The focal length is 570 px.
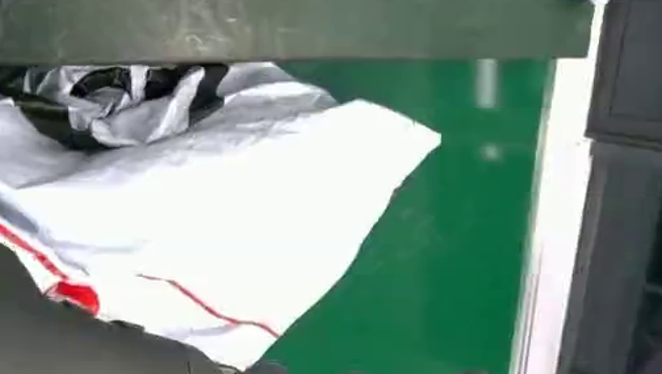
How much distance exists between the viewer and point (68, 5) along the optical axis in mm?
247

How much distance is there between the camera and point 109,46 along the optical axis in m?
0.262

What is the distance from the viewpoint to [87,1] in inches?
9.91

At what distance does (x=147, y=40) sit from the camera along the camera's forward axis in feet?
0.898

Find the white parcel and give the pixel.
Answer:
(197, 215)
